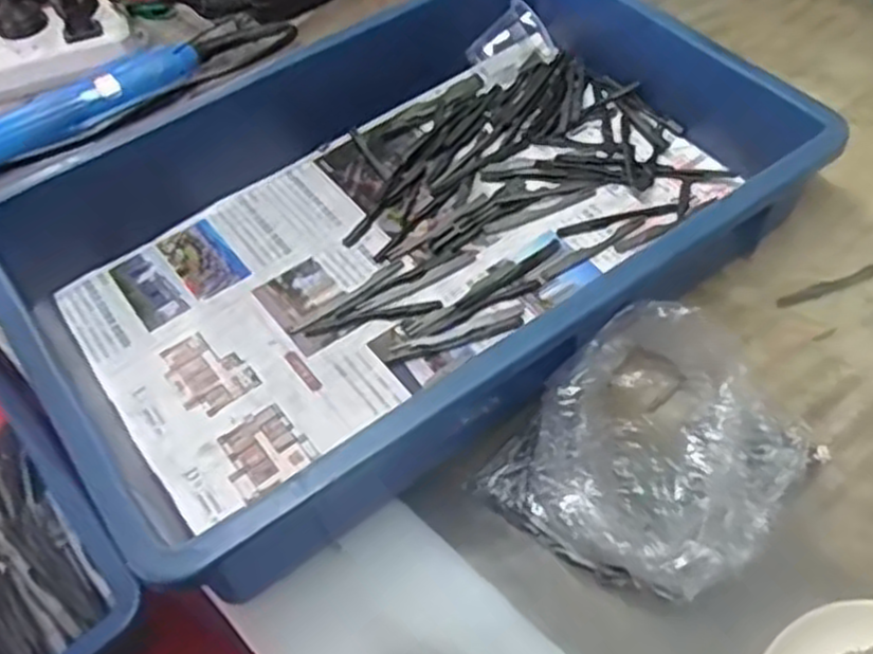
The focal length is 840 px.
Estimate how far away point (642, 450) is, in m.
0.397
